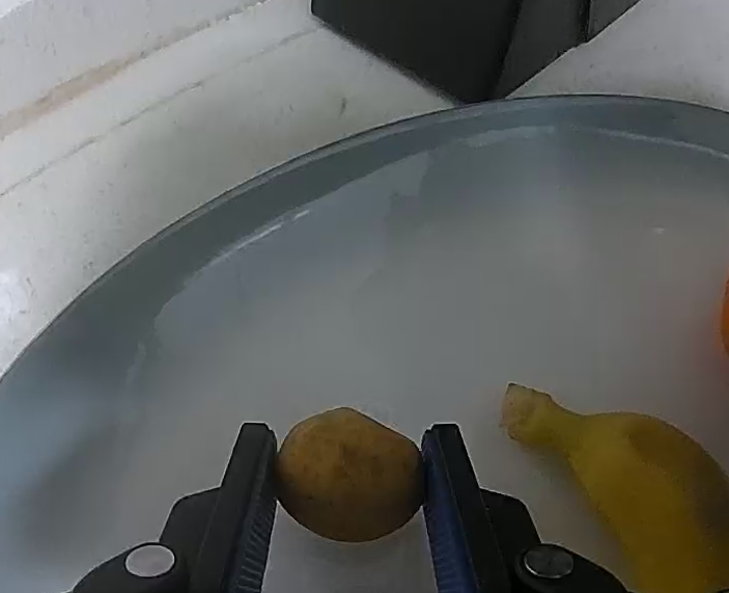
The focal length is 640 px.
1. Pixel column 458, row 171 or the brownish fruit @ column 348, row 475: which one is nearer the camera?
the brownish fruit @ column 348, row 475
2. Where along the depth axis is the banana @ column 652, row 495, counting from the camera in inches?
4.5 inches
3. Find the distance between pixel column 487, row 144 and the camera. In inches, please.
6.6 inches
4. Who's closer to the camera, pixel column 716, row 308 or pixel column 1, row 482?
pixel column 1, row 482
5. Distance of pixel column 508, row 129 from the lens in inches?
6.6 inches
